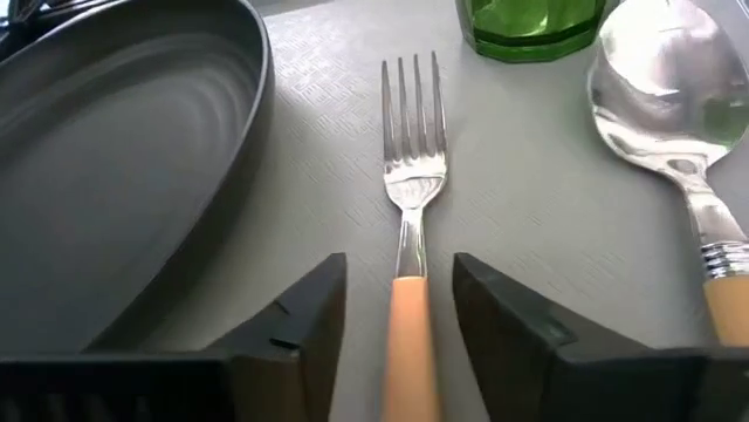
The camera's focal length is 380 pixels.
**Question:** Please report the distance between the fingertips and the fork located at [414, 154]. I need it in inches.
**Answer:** 2.1 inches

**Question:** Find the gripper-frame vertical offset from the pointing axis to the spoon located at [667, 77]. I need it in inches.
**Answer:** 2.1 inches up

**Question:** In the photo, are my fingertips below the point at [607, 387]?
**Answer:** no

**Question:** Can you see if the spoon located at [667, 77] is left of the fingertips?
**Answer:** no

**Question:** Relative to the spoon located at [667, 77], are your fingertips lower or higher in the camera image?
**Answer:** lower

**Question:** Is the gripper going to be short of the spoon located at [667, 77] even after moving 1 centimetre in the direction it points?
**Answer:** yes

